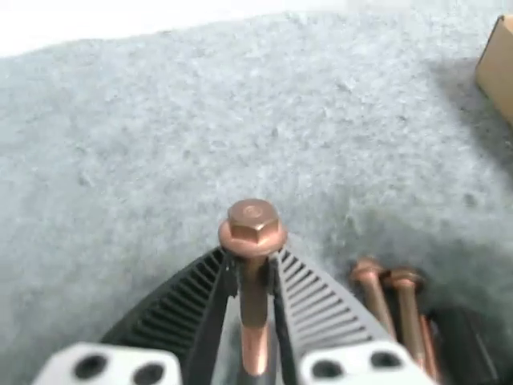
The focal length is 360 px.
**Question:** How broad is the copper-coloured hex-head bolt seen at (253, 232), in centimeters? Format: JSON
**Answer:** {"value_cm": 2}

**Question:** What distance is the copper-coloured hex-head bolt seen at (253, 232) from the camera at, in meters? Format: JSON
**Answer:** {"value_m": 0.10}

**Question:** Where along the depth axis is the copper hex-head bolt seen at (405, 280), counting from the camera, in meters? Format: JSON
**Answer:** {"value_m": 0.18}

